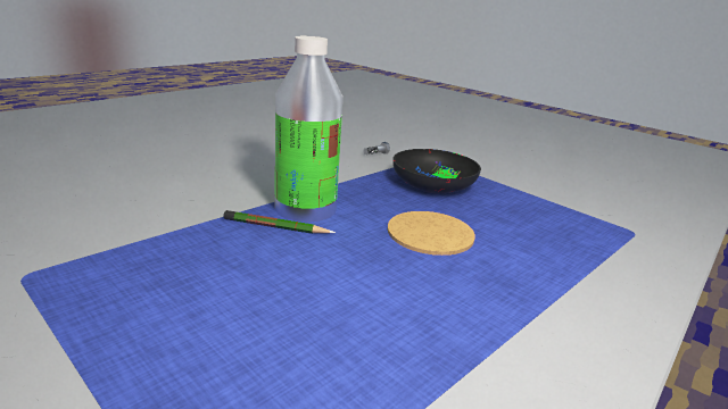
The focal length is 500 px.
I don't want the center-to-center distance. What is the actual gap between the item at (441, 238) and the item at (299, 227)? 0.054 m.
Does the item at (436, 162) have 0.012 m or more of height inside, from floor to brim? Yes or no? Yes.
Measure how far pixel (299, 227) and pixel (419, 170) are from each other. 0.224 m.
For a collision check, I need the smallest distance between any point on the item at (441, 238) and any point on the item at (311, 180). 0.059 m.
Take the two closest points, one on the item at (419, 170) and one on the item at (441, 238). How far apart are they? 0.039 m.
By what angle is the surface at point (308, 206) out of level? 89 deg.
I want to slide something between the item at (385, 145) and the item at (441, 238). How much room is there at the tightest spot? 0.185 m.
